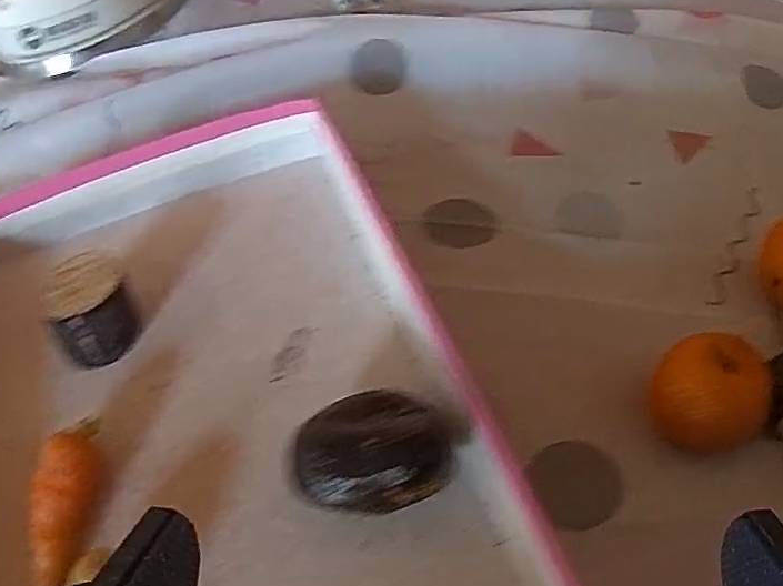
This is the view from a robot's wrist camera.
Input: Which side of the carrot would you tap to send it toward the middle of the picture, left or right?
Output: left
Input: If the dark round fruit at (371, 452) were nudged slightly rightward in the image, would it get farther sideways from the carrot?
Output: yes
